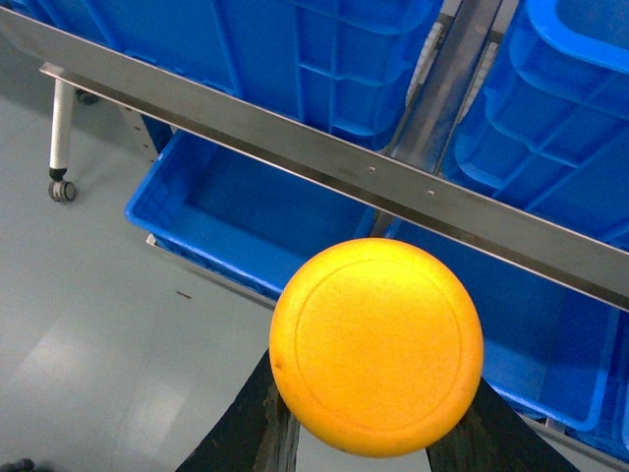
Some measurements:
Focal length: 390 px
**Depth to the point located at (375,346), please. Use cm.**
6.9 cm

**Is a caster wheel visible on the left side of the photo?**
Yes, a caster wheel is visible on the left side.

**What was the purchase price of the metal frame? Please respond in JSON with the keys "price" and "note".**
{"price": null, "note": "The price of the metal frame cannot be determined from the photo."}

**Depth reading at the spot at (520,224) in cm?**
33.3 cm

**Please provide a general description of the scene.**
The photo looks down on a metal frame with blue plastic containers on an upper level and shallower blue ones below, above a grey floor. In the foreground, a rounded, smooth orange object appears in front of the black parts of what seems to be a gripper.

